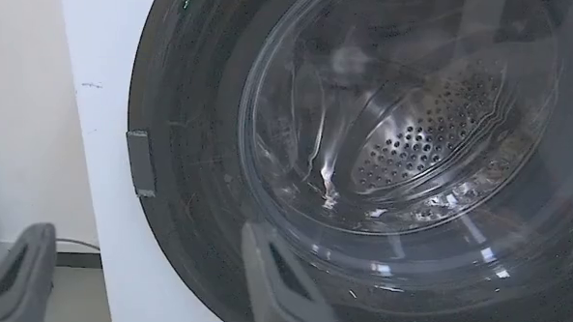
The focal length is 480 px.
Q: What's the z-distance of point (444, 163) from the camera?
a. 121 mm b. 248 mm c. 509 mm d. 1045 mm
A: c. 509 mm
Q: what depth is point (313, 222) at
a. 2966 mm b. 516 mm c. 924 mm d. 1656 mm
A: b. 516 mm
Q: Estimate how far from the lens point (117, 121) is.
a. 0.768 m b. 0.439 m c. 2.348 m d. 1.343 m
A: b. 0.439 m
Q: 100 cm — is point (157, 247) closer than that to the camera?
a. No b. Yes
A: b. Yes
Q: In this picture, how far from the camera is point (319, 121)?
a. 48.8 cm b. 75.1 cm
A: a. 48.8 cm
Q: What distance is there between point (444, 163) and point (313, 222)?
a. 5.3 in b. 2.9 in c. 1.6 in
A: a. 5.3 in
